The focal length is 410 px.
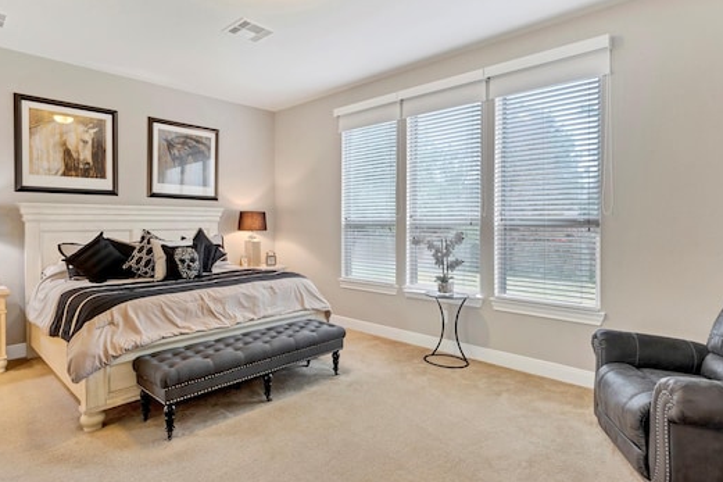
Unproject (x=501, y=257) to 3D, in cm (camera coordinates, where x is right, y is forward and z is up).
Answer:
(125, 373, -14)

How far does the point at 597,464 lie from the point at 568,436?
0.28 meters

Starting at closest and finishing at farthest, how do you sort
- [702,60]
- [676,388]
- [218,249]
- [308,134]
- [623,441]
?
[676,388], [623,441], [702,60], [218,249], [308,134]

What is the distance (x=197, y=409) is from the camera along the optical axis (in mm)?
2830

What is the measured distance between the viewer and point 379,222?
4705 mm

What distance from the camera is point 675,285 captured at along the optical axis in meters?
2.90

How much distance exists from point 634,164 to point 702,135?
0.41 meters

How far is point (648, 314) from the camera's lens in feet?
9.90

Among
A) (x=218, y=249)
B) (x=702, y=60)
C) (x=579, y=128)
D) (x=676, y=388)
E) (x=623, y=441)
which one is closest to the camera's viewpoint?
(x=676, y=388)

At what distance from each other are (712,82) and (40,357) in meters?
5.81

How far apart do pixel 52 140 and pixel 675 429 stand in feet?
17.2

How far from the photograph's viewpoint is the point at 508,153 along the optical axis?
11.9ft

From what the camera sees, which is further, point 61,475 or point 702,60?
point 702,60

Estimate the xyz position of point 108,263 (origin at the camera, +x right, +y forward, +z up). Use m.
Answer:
(-2.26, 3.64, -0.19)

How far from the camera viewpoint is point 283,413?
9.16 feet

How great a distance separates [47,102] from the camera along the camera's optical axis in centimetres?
392

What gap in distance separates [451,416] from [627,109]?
253cm

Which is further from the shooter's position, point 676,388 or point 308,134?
point 308,134

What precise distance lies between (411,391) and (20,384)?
3.07 metres

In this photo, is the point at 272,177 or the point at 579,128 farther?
the point at 272,177

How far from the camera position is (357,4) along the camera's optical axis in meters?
2.98

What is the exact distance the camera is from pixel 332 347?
11.0 ft

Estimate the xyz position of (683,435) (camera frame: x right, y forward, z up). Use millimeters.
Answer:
(1391, 1860, -837)
